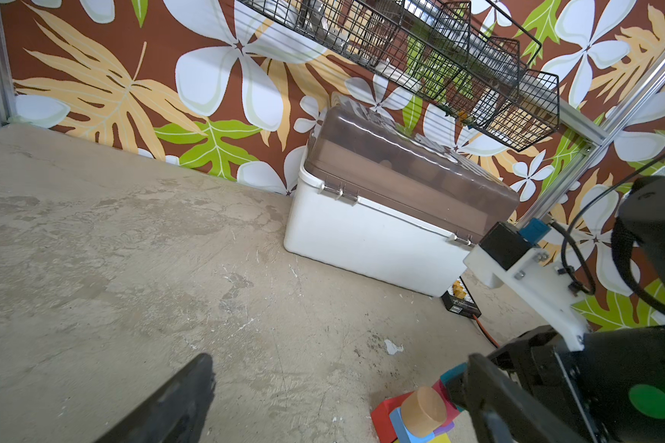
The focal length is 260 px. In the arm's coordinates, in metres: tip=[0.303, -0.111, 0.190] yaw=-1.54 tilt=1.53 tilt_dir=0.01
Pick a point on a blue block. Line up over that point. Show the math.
Blue block: pixel (401, 432)
Going straight down, the gripper lands: below the picture
Offset right in the picture ≈ 0.125 m
Offset up in the picture ≈ 0.057 m
Picture right, in the arm's axes = (cos(yaw), sin(yaw)) = (cos(-1.54), sin(-1.54)) = (0.031, -1.000)
Picture up, in the arm's axes = (-sin(yaw), cos(yaw)) = (1.000, 0.031)
Move = offset right * picture right + offset up * picture up = 0.125 * (0.031, -1.000) + 0.057 * (1.000, 0.031) = (0.061, -0.123) m
Goal = tip + move = (0.303, -0.111) + (0.061, -0.123) = (0.364, -0.234) m
Distance to move = sqrt(0.061^2 + (-0.123)^2) = 0.137 m
Already lined up (within 0.02 m)? 0.137 >= 0.02, so no
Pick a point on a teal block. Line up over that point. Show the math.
Teal block: pixel (453, 372)
Going straight down, the gripper lands: below the picture
Offset right in the picture ≈ 0.154 m
Offset up in the picture ≈ 0.084 m
Picture right, in the arm's axes = (cos(yaw), sin(yaw)) = (cos(-1.54), sin(-1.54)) = (0.031, -1.000)
Picture up, in the arm's axes = (-sin(yaw), cos(yaw)) = (1.000, 0.031)
Move = offset right * picture right + offset up * picture up = 0.154 * (0.031, -1.000) + 0.084 * (1.000, 0.031) = (0.089, -0.151) m
Goal = tip + move = (0.303, -0.111) + (0.089, -0.151) = (0.392, -0.262) m
Distance to move = sqrt(0.089^2 + (-0.151)^2) = 0.175 m
Already lined up (within 0.02 m)? 0.175 >= 0.02, so no
